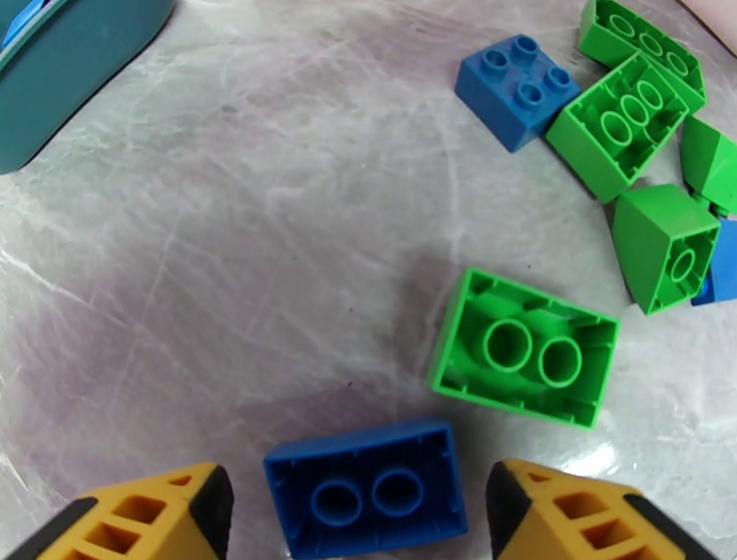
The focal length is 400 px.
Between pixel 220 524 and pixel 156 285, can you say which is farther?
pixel 156 285

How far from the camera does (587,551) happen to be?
0.152 feet

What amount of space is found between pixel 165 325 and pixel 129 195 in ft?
0.18

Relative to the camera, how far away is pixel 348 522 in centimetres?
8.7

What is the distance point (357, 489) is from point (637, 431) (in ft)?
0.33

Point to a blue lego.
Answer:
(365, 500)

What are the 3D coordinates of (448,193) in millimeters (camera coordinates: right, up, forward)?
(25, 28, 123)

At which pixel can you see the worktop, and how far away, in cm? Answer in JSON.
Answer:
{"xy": [277, 274], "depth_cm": 12.1}

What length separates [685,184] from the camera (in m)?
0.12

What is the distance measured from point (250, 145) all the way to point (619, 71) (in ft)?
0.45

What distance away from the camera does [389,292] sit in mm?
119

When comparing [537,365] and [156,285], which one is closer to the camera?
[537,365]

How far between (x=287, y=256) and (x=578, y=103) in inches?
4.18

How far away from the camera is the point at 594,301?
0.12 m

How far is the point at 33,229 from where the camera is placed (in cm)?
12.9

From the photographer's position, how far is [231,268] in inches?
4.79

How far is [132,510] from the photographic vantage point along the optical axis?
0.206 ft

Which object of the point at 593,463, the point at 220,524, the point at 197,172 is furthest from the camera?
the point at 197,172

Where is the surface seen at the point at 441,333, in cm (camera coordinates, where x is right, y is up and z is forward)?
(2.0, -1.5, 10.8)
